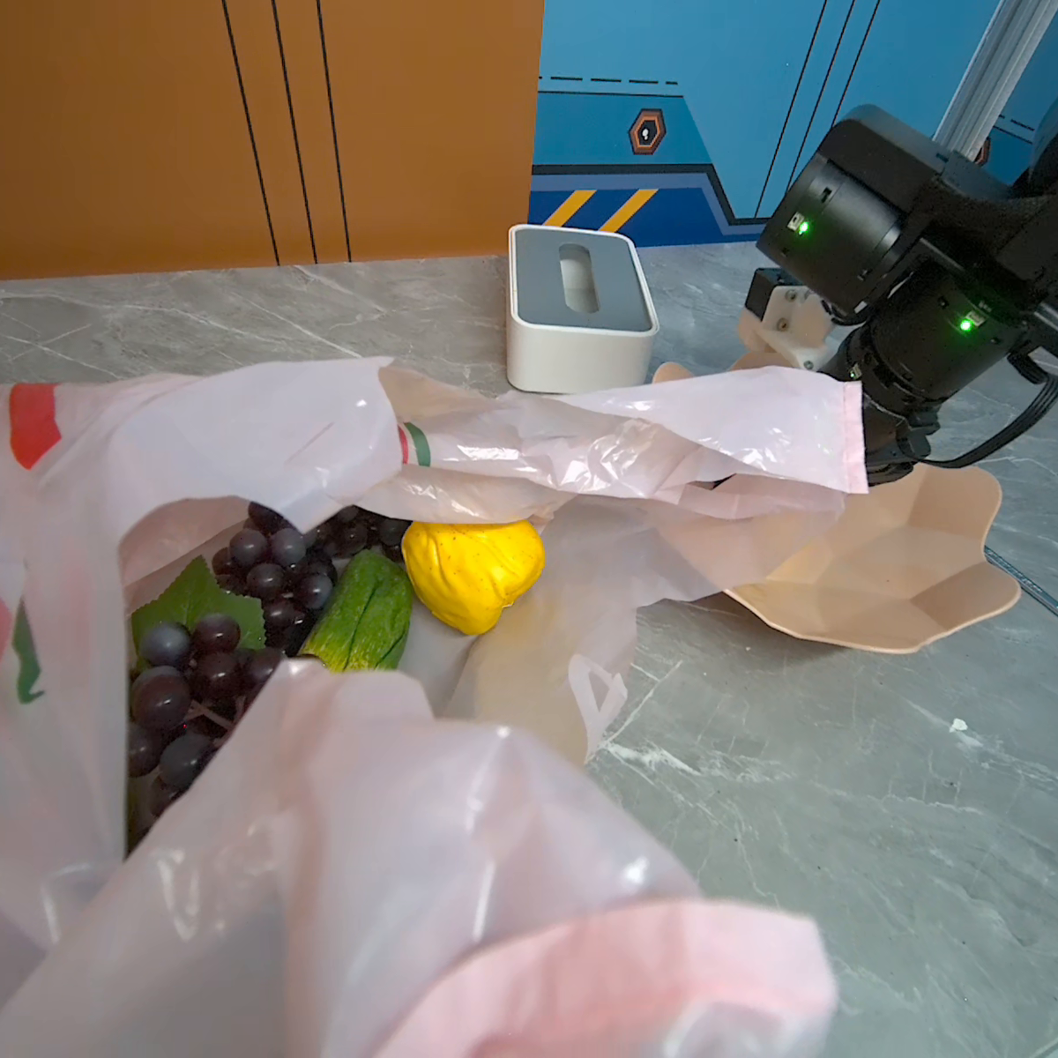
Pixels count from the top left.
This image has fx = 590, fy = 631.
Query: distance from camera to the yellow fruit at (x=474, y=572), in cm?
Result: 30.6
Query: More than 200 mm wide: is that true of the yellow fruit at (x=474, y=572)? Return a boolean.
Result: False
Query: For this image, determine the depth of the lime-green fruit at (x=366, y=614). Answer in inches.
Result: 11.6
